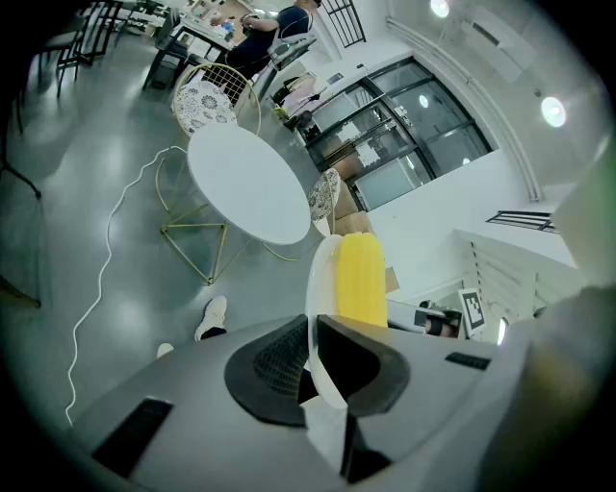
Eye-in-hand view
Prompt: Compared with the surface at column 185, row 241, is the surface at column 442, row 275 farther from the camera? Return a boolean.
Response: true

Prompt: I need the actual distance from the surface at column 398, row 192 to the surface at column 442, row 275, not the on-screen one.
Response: about 2.21 m

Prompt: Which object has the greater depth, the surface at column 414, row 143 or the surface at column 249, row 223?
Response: the surface at column 414, row 143

